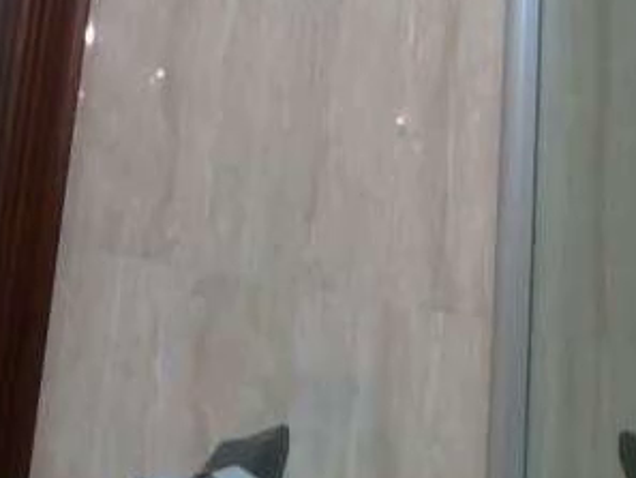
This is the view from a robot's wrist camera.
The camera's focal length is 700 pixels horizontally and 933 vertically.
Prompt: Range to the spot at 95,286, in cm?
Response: Estimated at 71.8 cm.

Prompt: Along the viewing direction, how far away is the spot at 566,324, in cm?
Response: Around 77.9 cm.

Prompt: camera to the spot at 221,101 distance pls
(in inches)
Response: The camera is 30.4 in from the spot at 221,101.

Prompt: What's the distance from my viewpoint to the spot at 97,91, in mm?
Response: About 733 mm.

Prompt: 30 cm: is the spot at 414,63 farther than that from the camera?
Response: Yes

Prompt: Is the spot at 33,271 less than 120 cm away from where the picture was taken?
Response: Yes

